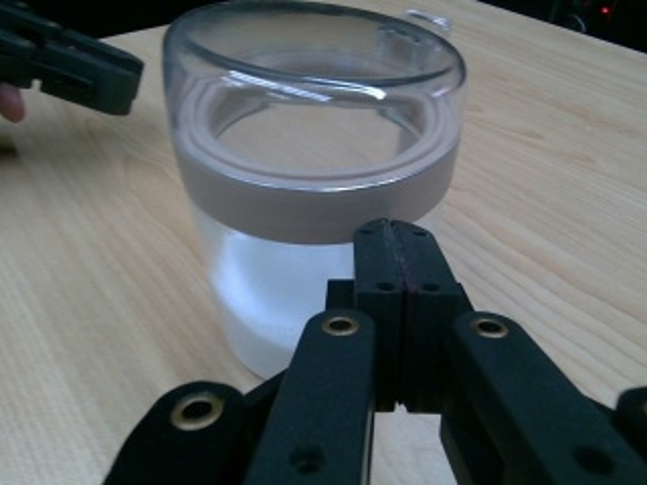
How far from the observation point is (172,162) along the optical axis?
26.1cm

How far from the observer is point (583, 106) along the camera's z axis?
0.33 metres

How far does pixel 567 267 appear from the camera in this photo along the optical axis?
0.670ft

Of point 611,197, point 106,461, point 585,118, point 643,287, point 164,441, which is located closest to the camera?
point 164,441

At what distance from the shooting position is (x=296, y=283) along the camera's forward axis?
0.500 ft

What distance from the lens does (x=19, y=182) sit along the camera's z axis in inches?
9.71

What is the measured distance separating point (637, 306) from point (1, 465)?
24.9 centimetres

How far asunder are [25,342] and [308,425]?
16.6 centimetres

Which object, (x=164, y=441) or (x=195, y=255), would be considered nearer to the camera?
(x=164, y=441)

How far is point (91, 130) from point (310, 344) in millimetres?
276

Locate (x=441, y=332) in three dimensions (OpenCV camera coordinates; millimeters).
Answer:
(21, 16, 78)

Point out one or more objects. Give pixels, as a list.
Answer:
- lid (316, 95)

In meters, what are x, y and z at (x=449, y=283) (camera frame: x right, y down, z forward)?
(0.024, 0.008, 0.081)

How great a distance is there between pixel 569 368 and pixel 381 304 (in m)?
0.13

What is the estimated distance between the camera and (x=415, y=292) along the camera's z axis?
0.256 feet

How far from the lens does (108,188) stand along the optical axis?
0.24 m

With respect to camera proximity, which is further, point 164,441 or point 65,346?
point 65,346

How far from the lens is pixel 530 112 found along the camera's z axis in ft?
1.04
